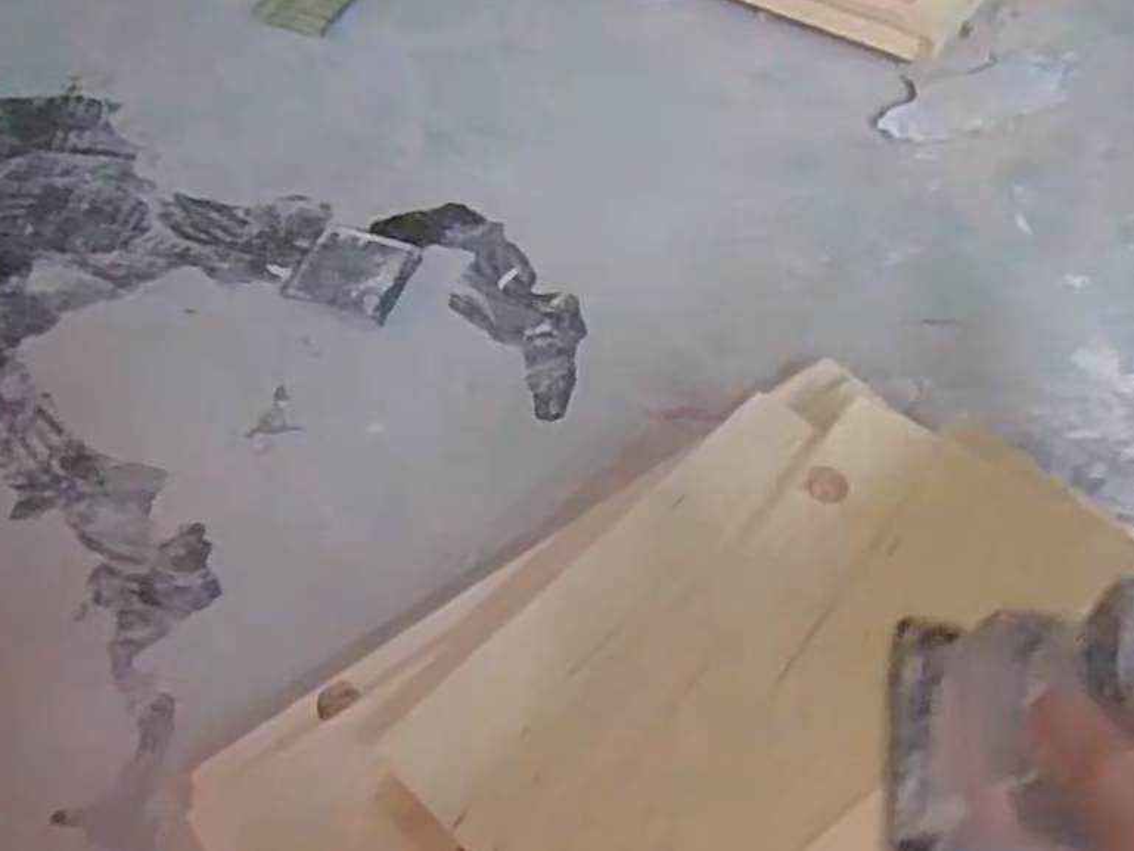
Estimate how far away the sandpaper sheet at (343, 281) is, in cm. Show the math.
Edges: (281, 293), (422, 252)
True size ≈ 15.9 cm
Size in pixels = √((422 - 281)² + (293 - 252)²) = 147 px
Focal length ≈ 1080 px
Depth = focal length × true size / size in pixels = 1080 × 15.9 / 147 = 116.8 cm
